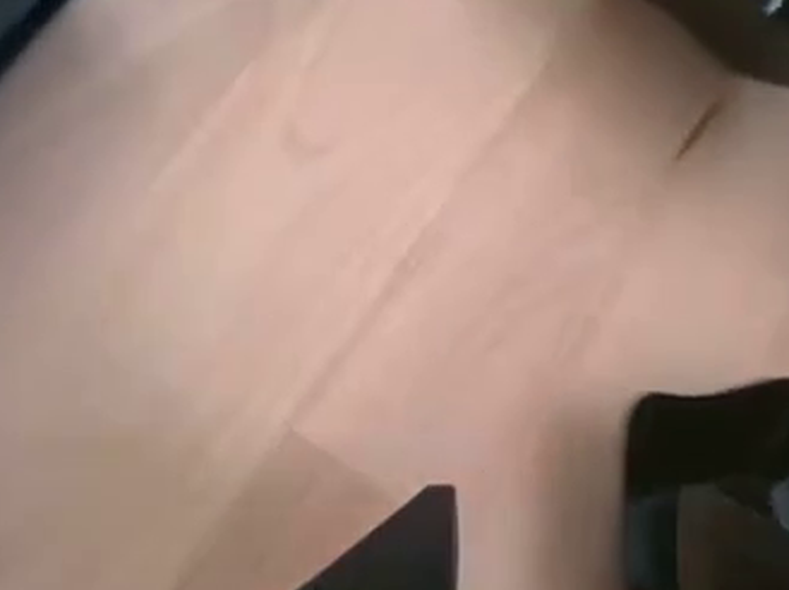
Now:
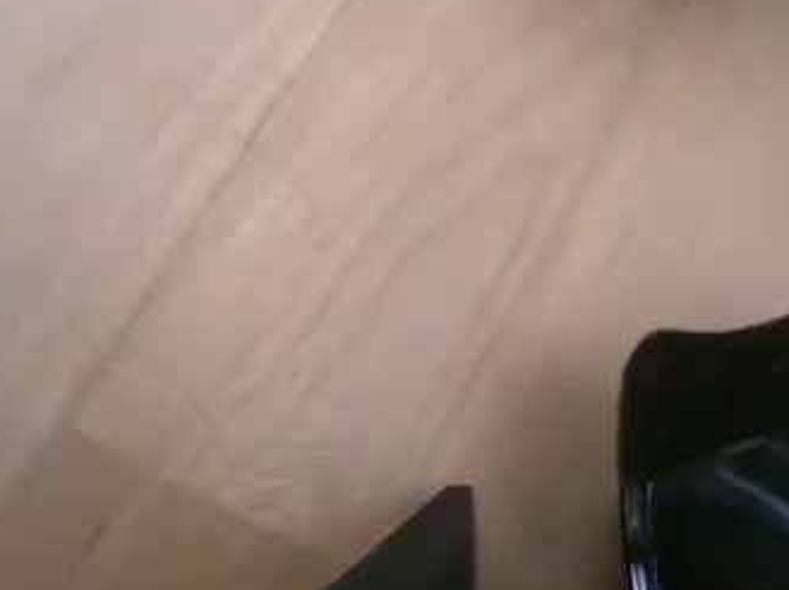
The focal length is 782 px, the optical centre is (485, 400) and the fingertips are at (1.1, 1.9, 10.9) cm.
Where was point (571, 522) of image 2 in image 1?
[590, 532]
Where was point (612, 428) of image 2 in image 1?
[622, 463]
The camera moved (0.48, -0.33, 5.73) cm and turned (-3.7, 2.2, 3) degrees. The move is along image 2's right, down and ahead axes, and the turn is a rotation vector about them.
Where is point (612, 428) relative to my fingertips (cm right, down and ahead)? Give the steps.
Match in image 1: (622, 463)
Lens distortion: small
Without the rotation = (622, 463) rotated by (3.7, -2.2, -3) degrees = (593, 406)
Disparity in y = 406 - 428 = -22 px
Pixels from centre = 406 - 400 = 6 px
Depth = (focal length · move down - pixels from centre · move ahead) / disparity = (782 · (-0.33) - 6 · 5.73) / (-22) = (-258.06 - 34.38) / (-22) = -292.44 / (-22) = 13.3 cm
Right of the camera = (x - centre x) · depth / focal length = (612 - 485) · 13.3 / 782 = 2.2 cm
Down from the camera = (y - centre y) · depth / focal length = (428 - 400) · 13.3 / 782 = 0.5 cm
From the fingertips = (right, down, depth) - fingertips = (2.2, 0.5, 13.3) - (1.1, 1.9, 10.9) = (1.1, -1.4, 2.4) cm
Between the fingers? no
